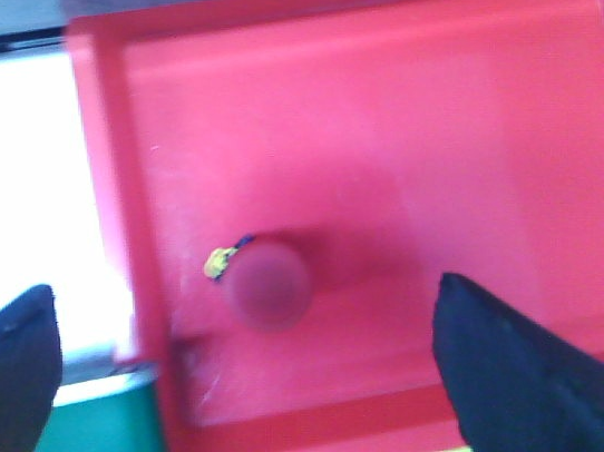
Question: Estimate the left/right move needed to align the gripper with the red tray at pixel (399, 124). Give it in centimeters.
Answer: right 9.0

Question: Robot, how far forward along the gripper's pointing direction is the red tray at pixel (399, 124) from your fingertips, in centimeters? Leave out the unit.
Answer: 21.1

